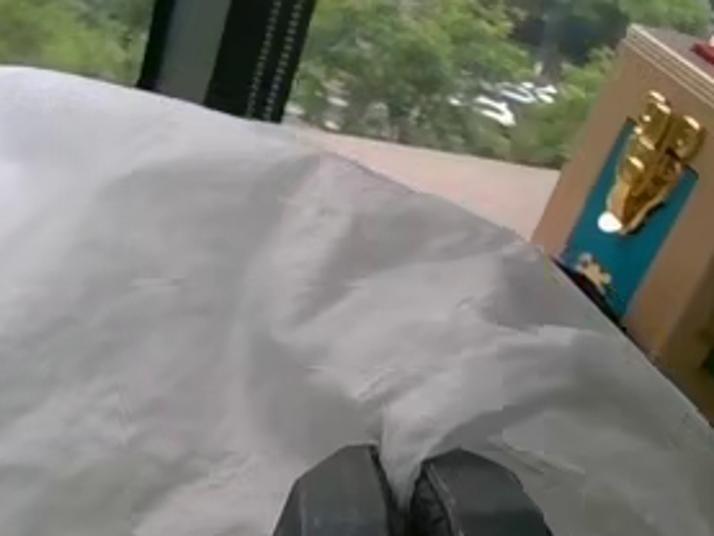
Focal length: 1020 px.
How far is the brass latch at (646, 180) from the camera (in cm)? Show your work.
Actual size ≈ 5.5 cm
Edges: (624, 233), (677, 113)
Size in the image = √((677 − 624)² + (233 − 113)²) = 131 px
Distance = focal length × actual size / size in the image = 1020 × 5.5 / 131 = 42.8 cm
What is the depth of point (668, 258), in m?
0.422
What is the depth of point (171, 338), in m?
0.136
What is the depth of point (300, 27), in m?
0.806
